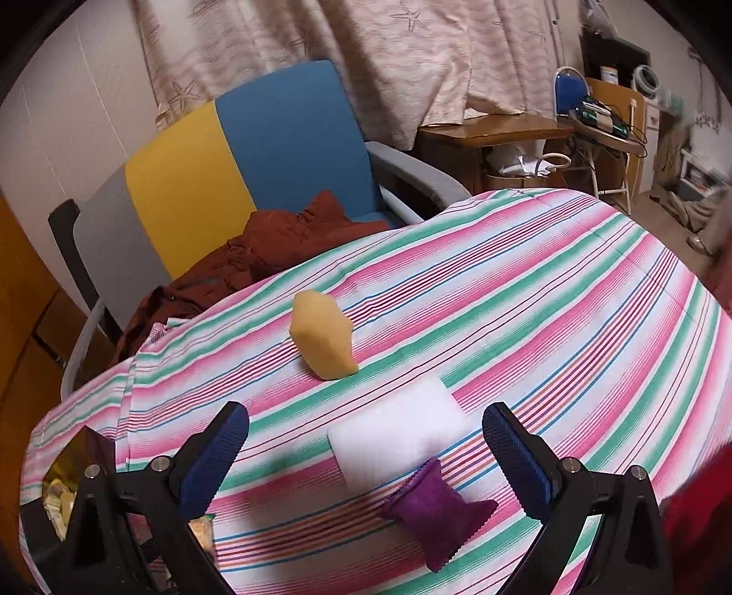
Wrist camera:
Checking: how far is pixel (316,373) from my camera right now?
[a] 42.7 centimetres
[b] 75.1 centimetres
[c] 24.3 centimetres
c
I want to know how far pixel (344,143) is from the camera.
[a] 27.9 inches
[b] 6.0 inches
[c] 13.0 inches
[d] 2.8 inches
a
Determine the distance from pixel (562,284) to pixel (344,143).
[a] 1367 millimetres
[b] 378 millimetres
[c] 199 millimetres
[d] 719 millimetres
d
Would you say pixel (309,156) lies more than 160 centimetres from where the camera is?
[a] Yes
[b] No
b
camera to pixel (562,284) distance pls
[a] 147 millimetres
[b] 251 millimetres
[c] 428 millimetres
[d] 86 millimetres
b
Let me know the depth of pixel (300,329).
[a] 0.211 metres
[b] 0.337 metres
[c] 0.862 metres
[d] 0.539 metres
a
